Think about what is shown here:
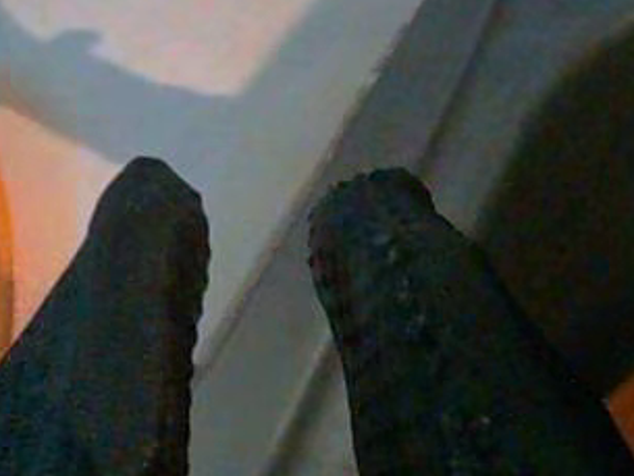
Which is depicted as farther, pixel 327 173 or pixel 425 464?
pixel 327 173

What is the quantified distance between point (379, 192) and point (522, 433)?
0.04 meters

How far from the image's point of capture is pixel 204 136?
19.7 centimetres

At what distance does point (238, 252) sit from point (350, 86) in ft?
0.19

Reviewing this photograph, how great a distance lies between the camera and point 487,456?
65 mm

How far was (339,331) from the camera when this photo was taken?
9.2 centimetres

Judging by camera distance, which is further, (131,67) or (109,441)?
(131,67)

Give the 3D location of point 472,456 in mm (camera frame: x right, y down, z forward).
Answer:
(11, 16, 66)

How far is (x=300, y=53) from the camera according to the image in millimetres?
217

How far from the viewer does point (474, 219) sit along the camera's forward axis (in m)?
0.17

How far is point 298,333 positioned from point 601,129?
0.10 meters

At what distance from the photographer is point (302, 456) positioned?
0.13 metres

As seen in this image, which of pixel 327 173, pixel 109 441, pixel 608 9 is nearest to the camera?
pixel 109 441

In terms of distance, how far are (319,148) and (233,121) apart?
0.03m

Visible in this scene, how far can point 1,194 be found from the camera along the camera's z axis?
0.616 ft

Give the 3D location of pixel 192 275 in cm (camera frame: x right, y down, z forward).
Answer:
(-1.3, 0.4, 8.5)

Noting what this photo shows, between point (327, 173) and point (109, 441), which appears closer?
point (109, 441)

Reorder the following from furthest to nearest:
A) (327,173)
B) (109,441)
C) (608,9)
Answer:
(608,9) > (327,173) > (109,441)

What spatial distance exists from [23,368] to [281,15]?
0.18 m

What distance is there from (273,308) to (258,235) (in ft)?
0.08

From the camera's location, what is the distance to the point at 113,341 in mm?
68

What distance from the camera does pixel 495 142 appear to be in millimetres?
180

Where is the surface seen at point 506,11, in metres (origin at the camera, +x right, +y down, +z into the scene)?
(0.047, -0.057, 0.212)
